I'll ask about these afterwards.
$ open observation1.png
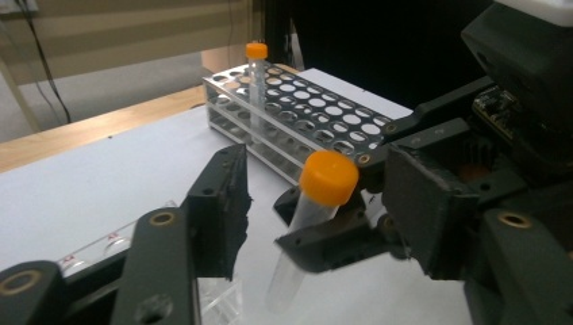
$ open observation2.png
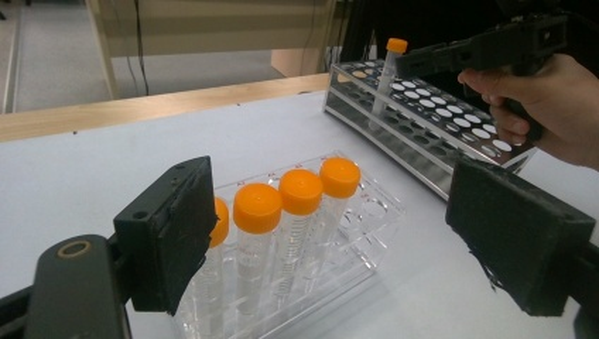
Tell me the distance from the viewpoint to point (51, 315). Its depth is about 4.5 cm.
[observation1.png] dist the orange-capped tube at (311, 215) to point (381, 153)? About 4.5 cm.
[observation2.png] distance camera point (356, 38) Close to 150.3 cm.
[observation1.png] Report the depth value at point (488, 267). I'd say 6.2 cm.
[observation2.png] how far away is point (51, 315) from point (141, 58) 157.0 cm or so.
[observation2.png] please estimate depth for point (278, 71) It's 232.8 cm away.
